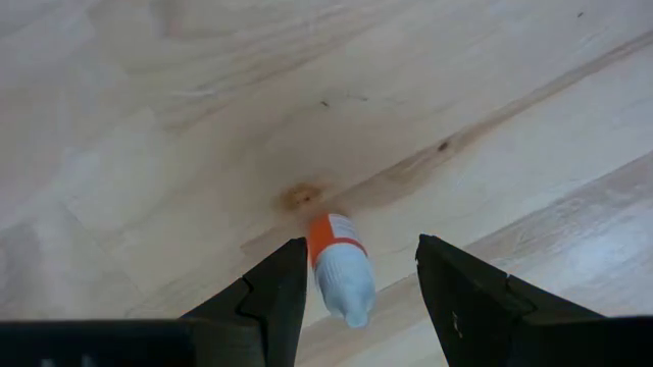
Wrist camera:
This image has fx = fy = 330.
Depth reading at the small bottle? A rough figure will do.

approximately 93 millimetres

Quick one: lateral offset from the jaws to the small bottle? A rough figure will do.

left by 7 millimetres

